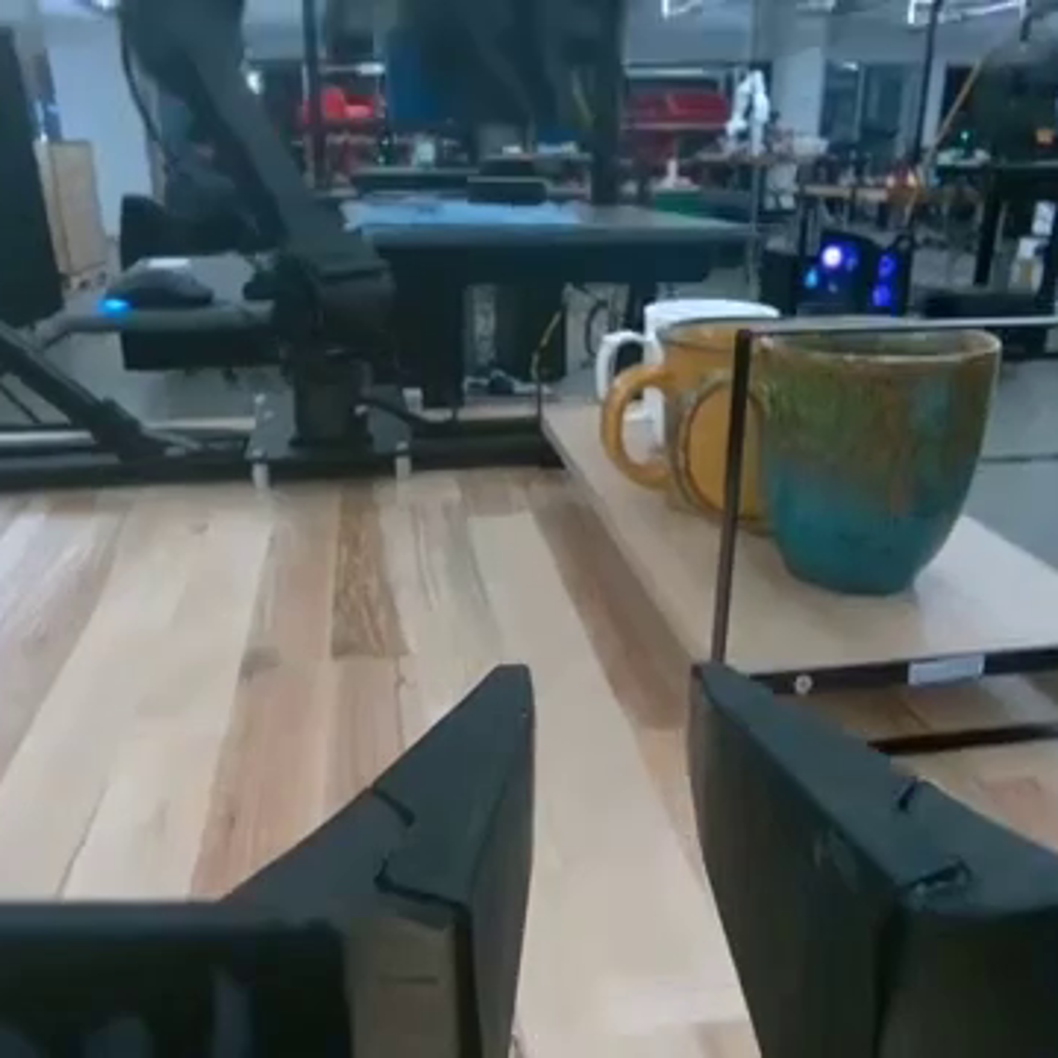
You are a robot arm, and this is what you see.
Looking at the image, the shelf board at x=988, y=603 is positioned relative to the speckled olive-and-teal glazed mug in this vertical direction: down.
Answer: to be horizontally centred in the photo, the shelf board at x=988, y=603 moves left.
